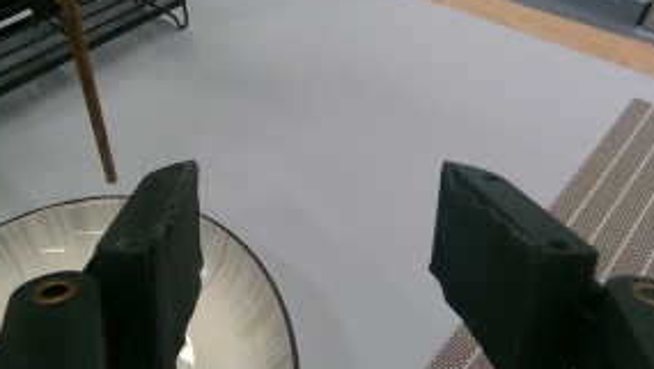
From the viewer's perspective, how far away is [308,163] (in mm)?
308

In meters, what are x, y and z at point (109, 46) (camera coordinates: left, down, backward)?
(0.183, -0.116, -0.398)

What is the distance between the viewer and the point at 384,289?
25.0cm

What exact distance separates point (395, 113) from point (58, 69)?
0.266 meters

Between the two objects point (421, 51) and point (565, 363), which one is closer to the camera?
point (565, 363)

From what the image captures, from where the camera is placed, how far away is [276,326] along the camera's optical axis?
0.642 feet

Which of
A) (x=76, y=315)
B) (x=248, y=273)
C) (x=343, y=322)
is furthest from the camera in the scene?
(x=343, y=322)

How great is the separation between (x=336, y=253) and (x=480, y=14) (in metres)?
0.305

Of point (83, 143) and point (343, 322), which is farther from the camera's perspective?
point (83, 143)

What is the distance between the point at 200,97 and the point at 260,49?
73 millimetres

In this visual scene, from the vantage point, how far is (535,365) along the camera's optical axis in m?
0.075

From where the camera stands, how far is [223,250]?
0.222 metres

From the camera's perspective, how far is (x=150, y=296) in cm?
6.9

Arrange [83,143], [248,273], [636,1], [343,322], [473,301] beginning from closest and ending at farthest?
[473,301] → [248,273] → [343,322] → [83,143] → [636,1]

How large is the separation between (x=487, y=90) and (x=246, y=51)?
184 millimetres

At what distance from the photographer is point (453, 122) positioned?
1.100 feet

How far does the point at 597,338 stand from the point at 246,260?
0.162 m

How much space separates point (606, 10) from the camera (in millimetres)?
1639

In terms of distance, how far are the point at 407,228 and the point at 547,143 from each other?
0.115 meters

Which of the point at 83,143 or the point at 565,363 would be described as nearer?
the point at 565,363

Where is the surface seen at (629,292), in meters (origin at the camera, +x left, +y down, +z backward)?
(-0.039, 0.014, -0.069)

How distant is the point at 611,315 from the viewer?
0.067 meters

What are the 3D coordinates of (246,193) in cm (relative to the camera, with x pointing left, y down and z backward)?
(4.8, 0.5, -29.1)
